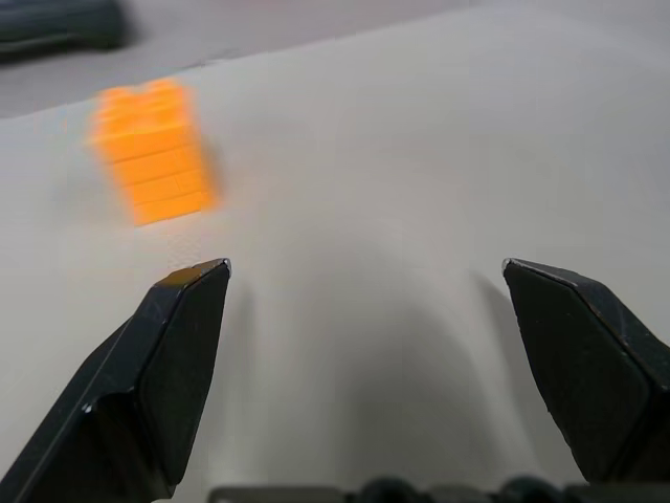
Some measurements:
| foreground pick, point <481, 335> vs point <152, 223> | Point <481, 335> |
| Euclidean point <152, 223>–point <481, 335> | 124mm |
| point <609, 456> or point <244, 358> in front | Point <609, 456> |
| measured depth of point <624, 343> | 64mm |
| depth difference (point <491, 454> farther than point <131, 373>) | 30mm |
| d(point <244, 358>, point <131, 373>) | 54mm |
